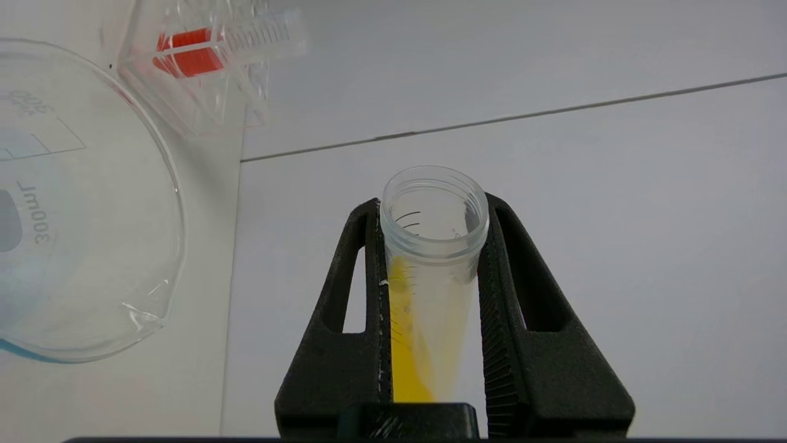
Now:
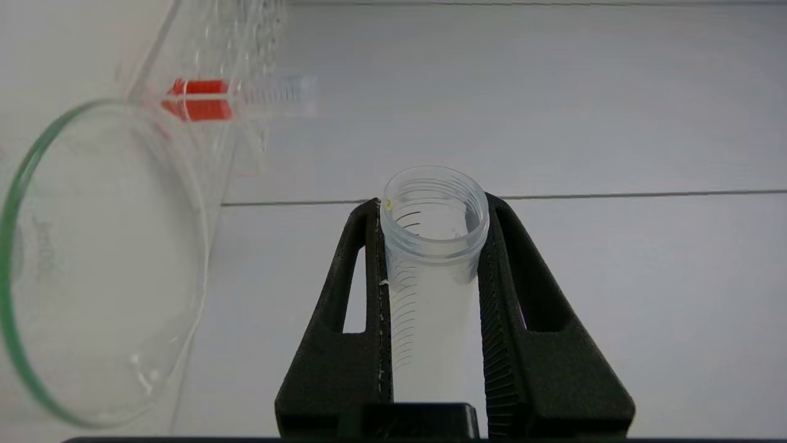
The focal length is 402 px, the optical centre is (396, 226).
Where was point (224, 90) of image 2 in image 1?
[208, 37]
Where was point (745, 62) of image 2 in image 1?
out of view
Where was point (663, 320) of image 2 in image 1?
[707, 228]
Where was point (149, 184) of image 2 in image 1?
[158, 146]
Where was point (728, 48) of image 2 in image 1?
out of view
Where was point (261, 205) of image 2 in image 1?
[277, 157]
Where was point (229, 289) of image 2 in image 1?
[257, 241]
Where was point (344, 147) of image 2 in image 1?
[352, 86]
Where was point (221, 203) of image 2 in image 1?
[240, 159]
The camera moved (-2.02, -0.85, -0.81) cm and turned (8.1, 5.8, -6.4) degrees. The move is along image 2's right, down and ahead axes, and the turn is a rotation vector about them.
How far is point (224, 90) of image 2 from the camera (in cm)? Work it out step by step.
In image 1: (208, 37)
Lens distortion: small
Corrected for the turn = (208, 37) rotated by (-8.1, -5.8, 6.4) degrees = (188, 74)
Shift in x = 188 - 224 = -36 px
Pixels from centre = 188 - 396 = -208 px
Depth = (focal length * move right - pixels from centre * move ahead) / shift = (402 * (-2.02) - (-208) * (-0.81)) / (-36) = (-812.04 - 168.48) / (-36) = -980.52 / (-36) = 27.2 cm
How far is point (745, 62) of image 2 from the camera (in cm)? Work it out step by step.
In image 1: out of view, so can't triangulate
Estimated depth: about 52.5 cm
